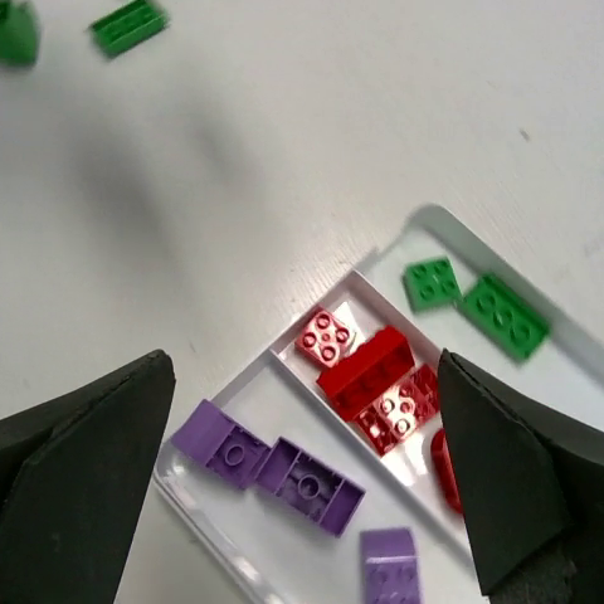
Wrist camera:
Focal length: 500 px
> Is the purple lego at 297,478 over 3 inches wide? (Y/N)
N.
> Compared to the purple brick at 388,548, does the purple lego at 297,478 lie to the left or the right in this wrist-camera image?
left
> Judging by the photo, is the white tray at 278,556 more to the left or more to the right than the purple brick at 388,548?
left
